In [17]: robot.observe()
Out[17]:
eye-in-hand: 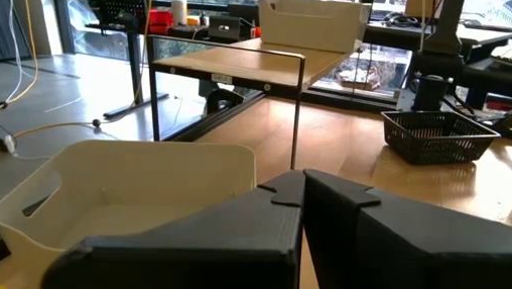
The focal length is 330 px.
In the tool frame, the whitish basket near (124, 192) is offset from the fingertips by 19.7 centimetres to the left, 15.7 centimetres down and 25.9 centimetres forward.
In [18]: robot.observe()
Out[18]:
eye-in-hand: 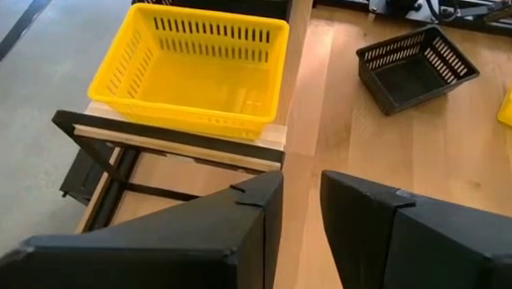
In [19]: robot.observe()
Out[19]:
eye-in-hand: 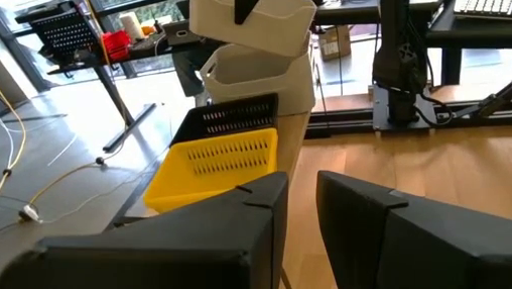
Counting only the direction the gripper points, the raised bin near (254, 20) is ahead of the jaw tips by 42.0 centimetres.
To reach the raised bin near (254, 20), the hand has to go left.
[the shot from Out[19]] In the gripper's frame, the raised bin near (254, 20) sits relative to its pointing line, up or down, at 4.1 centimetres up.
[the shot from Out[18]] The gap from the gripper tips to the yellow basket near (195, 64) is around 27.9 centimetres.
